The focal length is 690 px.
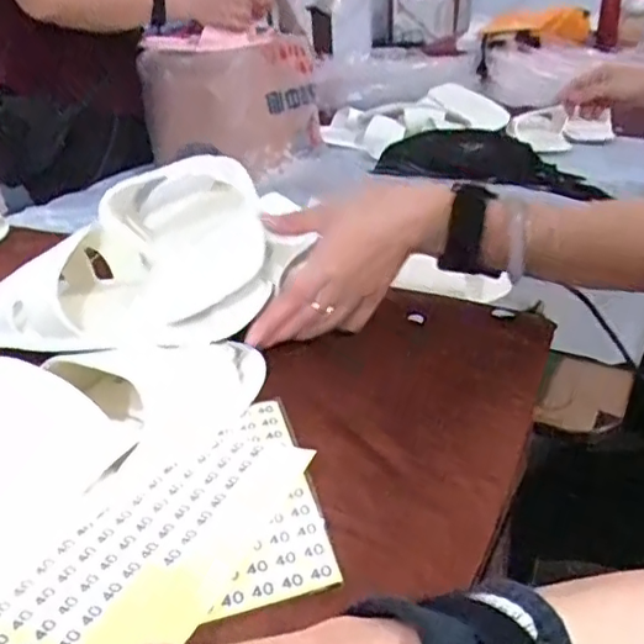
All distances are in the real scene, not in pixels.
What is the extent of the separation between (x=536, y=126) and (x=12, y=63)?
44.72 inches

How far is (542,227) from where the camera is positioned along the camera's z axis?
0.495 metres

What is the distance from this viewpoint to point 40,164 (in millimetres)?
1437

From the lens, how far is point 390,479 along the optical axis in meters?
0.378

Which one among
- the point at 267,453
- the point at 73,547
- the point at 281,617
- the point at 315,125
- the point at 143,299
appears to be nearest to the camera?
the point at 281,617

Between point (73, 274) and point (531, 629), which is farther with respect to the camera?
point (73, 274)

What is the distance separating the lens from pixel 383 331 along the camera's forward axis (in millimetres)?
527

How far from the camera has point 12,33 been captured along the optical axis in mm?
1287

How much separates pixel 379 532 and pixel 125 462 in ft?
0.486

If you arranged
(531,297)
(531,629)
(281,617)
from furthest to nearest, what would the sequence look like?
(531,297)
(281,617)
(531,629)

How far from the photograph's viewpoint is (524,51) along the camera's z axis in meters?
2.311

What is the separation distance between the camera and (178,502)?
37.4cm

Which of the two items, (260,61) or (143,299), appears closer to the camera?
(143,299)

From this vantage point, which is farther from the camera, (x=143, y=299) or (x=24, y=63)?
(x=24, y=63)

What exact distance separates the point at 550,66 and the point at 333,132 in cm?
94.6

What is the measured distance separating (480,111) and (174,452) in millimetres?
1636

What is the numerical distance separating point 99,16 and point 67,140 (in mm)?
268

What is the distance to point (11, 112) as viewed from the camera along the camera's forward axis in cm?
138.1

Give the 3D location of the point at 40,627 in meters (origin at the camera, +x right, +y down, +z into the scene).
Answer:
(-0.125, 0.136, 0.307)

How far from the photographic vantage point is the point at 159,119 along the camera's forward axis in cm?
135.5

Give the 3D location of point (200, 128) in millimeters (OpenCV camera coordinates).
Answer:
(-238, -379, 1353)

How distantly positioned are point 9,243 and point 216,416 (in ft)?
1.504

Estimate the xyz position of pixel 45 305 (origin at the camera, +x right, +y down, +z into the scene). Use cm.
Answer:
(-20.6, -1.2, 51.2)
